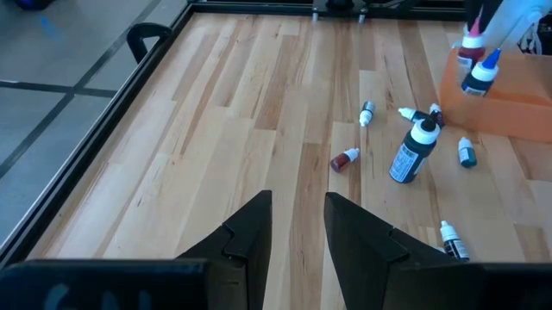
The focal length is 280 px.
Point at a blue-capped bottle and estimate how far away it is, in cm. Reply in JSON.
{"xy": [478, 81], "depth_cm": 37.7}
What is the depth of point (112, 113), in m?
0.470
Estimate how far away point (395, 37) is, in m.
0.592
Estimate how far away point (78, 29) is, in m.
2.311
